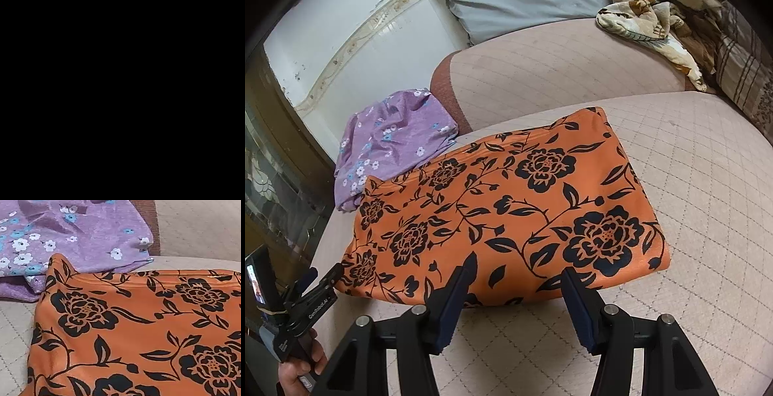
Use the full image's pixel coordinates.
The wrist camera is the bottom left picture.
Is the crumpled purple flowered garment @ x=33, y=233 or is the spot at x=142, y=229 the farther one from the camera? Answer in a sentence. My answer is the spot at x=142, y=229.
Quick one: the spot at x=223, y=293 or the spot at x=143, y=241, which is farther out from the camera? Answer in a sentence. The spot at x=143, y=241 is the farther one.
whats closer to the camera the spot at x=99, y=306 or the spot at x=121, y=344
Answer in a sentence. The spot at x=121, y=344 is closer.
